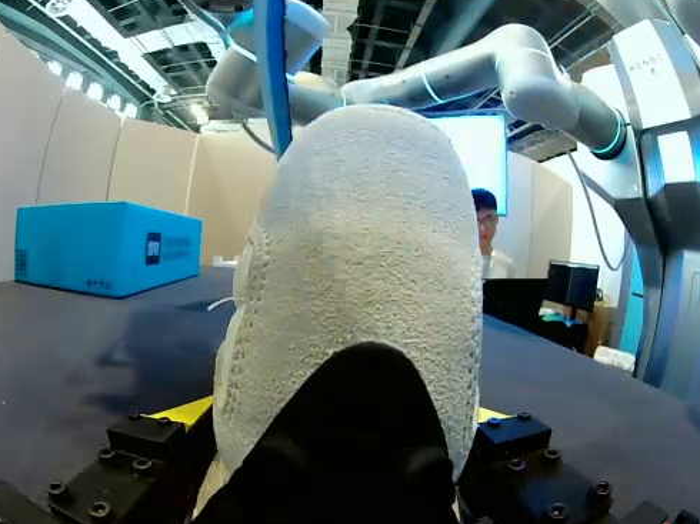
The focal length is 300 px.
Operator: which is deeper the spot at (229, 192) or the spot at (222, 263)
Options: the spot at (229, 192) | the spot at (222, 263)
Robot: the spot at (229, 192)
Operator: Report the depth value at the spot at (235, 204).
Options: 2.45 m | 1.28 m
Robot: 2.45 m
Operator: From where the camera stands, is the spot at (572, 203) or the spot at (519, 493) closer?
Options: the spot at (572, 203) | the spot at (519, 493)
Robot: the spot at (519, 493)
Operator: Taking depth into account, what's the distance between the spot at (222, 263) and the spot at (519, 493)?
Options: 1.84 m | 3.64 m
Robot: 1.84 m
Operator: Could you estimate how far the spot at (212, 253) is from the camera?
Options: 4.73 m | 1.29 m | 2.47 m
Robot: 2.47 m
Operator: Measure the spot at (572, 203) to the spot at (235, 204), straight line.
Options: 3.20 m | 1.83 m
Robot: 3.20 m
